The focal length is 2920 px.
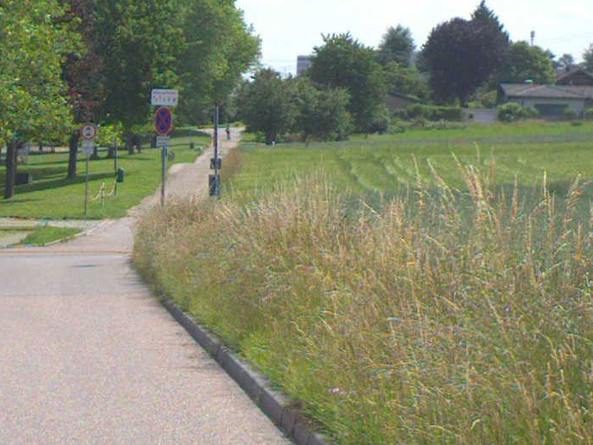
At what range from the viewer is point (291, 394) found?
66.1 feet

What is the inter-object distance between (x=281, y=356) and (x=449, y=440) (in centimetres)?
1131

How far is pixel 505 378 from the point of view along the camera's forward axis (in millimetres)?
10644

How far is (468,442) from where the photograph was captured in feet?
37.8

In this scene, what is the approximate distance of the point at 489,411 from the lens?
36.6 feet

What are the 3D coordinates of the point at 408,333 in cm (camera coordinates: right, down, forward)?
(56, 55, 1459)

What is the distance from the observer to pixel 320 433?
17.5 metres

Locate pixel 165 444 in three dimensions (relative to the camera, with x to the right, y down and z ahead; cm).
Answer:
(-77, 130, 1722)

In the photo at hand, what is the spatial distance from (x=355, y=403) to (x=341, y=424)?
1.76 ft

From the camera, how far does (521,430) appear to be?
34.6 feet

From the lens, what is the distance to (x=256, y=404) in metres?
20.7

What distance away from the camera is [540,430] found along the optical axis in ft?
34.0

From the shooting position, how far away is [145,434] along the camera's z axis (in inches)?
708

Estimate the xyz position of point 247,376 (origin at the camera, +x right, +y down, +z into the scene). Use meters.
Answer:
(-0.40, 1.26, 24.05)
